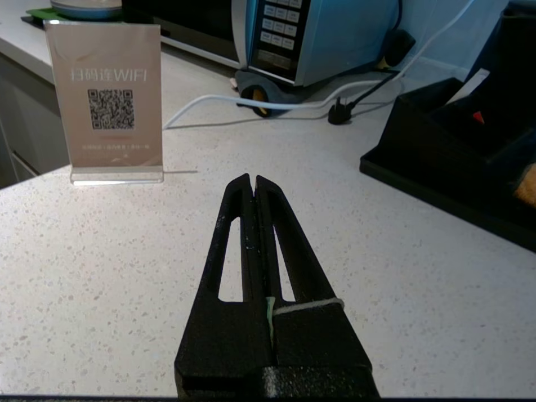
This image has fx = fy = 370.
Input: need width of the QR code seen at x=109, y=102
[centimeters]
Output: About 4.3 centimeters
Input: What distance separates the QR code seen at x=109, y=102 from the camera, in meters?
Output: About 0.366 meters
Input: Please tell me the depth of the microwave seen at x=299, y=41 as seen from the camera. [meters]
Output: About 0.555 meters
